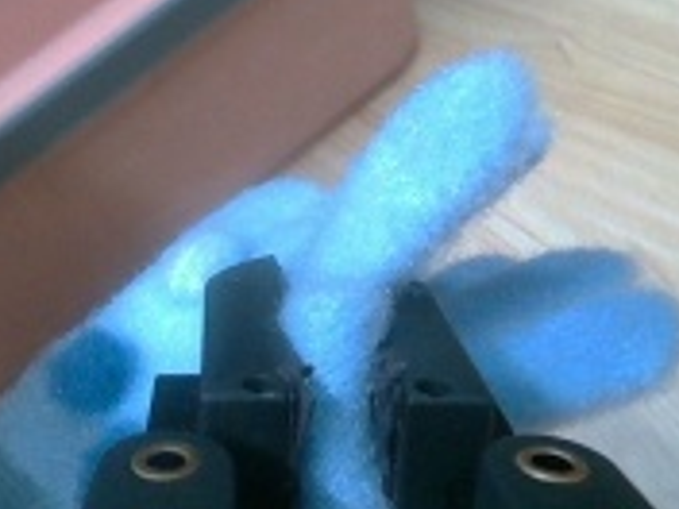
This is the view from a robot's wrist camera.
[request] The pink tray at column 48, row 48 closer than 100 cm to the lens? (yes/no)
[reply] Yes.
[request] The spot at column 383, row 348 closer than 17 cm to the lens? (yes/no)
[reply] Yes.
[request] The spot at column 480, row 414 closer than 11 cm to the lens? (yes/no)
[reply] Yes.
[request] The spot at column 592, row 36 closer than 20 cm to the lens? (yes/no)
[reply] No.
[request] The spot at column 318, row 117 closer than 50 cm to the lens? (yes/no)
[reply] Yes.
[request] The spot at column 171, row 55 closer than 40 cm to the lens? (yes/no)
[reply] Yes.
